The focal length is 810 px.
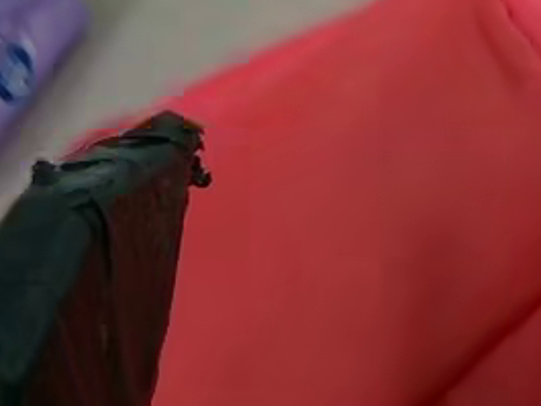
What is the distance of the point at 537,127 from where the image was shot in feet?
0.377

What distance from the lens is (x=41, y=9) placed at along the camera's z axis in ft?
1.190

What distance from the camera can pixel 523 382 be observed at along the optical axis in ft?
0.375

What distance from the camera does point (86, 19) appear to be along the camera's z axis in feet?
1.261

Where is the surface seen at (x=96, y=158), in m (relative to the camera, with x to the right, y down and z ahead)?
(-0.018, -0.005, 0.089)

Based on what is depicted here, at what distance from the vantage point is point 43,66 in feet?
1.197

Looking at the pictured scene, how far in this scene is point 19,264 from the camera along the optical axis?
0.068 meters

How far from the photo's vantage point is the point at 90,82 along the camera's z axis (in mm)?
364

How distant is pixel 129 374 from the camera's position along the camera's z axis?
8.1cm

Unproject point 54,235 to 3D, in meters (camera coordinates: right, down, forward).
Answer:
(-0.018, 0.002, 0.070)

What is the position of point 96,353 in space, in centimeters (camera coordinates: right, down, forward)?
(-1.4, 1.2, 7.2)

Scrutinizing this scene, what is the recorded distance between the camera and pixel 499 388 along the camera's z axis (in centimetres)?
11.9

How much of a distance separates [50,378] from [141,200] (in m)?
0.024
